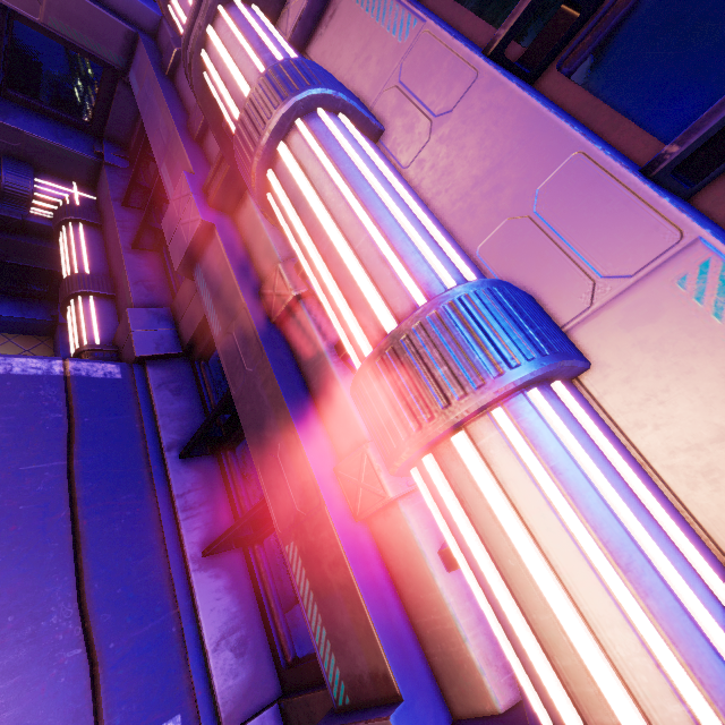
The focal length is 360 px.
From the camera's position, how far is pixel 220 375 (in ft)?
16.3

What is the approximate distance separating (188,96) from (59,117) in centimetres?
361

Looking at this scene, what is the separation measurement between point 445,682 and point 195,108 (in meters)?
6.35

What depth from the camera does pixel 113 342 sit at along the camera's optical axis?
5.48 metres

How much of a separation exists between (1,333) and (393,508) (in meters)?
11.5

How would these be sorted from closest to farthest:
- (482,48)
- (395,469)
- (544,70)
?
(395,469)
(544,70)
(482,48)

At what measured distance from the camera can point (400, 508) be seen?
2400 mm

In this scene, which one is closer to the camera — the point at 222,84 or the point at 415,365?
the point at 415,365

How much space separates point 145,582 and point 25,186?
7094 mm

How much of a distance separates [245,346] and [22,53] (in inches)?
287

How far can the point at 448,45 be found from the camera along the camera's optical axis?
199cm

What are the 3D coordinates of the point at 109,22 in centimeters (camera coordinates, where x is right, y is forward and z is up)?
(-394, 564, 530)

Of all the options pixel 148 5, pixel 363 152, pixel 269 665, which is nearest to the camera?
pixel 363 152

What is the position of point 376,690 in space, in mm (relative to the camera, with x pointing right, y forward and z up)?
(82, 2104, -1903)

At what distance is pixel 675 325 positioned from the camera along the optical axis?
4.28 ft

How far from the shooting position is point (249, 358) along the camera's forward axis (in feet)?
10.4

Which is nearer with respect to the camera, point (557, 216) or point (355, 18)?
point (557, 216)

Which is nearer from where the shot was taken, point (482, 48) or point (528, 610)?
point (528, 610)

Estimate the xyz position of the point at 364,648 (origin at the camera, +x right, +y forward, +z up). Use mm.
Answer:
(10, 2180, -1720)

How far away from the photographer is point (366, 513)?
246 centimetres

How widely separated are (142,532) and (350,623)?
269 centimetres

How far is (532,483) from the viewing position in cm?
110

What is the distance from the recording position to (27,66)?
613cm
